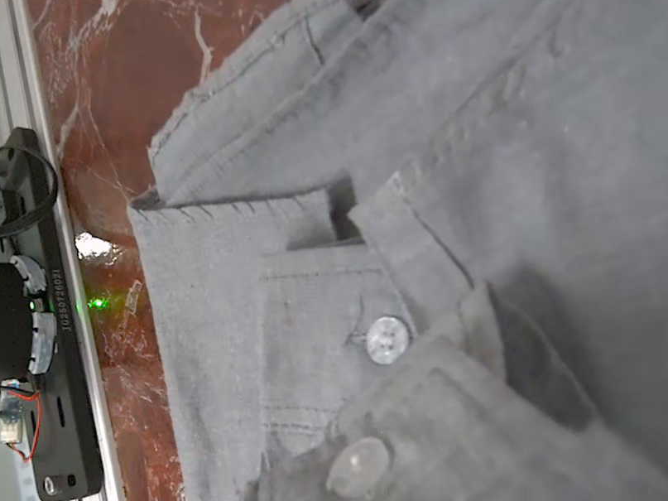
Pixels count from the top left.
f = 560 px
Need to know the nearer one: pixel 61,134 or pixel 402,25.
pixel 402,25

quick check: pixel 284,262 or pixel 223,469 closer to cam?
pixel 284,262

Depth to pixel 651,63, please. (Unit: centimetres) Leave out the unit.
11.7

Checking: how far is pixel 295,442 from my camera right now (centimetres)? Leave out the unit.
16.5

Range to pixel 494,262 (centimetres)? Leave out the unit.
13.2

